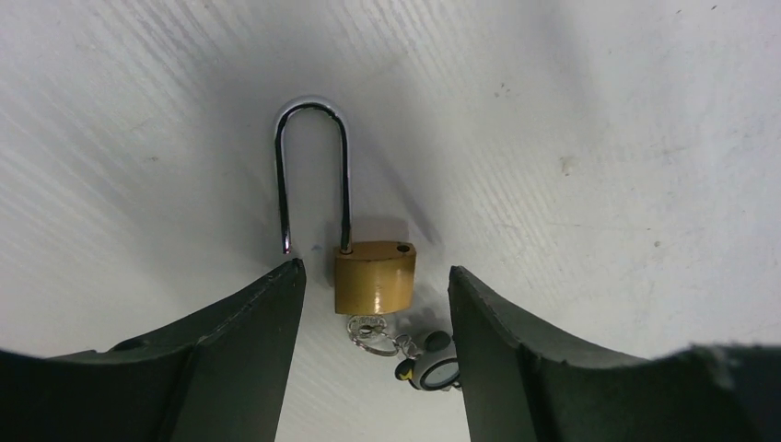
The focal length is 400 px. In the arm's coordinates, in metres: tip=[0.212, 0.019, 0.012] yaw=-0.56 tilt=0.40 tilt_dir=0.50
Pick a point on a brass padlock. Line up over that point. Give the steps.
Brass padlock: at (375, 262)
Where the gripper would land: (374, 271)
Offset right in the picture ≈ 0.000 m
Offset up in the picture ≈ 0.008 m
Picture right, in the arm's axes = (cos(yaw), sin(yaw)) = (cos(-0.56), sin(-0.56)) = (0.847, -0.531)
Picture up, in the arm's axes = (-sin(yaw), cos(yaw)) = (0.531, 0.847)
Move = offset right × picture right + offset up × picture up = 0.000 × (0.847, -0.531) + 0.008 × (0.531, 0.847) = (0.004, 0.007) m
Goal = tip + move = (0.212, 0.019) + (0.004, 0.007) = (0.216, 0.026) m
Distance to move = √(0.004² + 0.007²) = 0.008 m
Lined up to begin with (within 0.02 m)? 0.008 < 0.02, so yes
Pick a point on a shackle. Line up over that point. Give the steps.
Shackle: at (310, 101)
Where the gripper would land: (374, 271)
Offset right in the picture ≈ -0.017 m
Offset up in the picture ≈ 0.061 m
Picture right, in the arm's axes = (cos(yaw), sin(yaw)) = (cos(-0.56), sin(-0.56)) = (0.847, -0.531)
Picture up, in the arm's axes = (-sin(yaw), cos(yaw)) = (0.531, 0.847)
Move = offset right × picture right + offset up × picture up = -0.017 × (0.847, -0.531) + 0.061 × (0.531, 0.847) = (0.018, 0.061) m
Goal = tip + move = (0.212, 0.019) + (0.018, 0.061) = (0.230, 0.080) m
Distance to move = √(0.018² + 0.061²) = 0.064 m
Lined up to begin with (within 0.02 m)? 0.064 ≥ 0.02, so no
